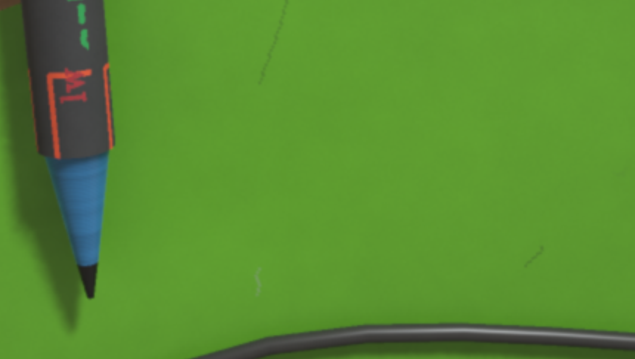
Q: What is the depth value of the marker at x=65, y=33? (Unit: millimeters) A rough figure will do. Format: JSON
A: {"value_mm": 200}
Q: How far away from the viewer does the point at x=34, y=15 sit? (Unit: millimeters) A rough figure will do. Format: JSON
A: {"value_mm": 199}
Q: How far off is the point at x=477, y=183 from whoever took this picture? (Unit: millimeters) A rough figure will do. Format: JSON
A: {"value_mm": 242}
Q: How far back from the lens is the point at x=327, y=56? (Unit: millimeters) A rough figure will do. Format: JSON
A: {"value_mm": 226}
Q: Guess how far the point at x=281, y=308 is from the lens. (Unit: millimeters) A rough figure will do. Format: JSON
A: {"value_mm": 247}
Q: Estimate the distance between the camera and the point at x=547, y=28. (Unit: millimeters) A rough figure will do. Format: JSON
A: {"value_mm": 230}
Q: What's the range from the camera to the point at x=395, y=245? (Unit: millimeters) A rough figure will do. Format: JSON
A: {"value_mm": 245}
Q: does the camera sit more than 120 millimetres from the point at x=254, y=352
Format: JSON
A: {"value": true}
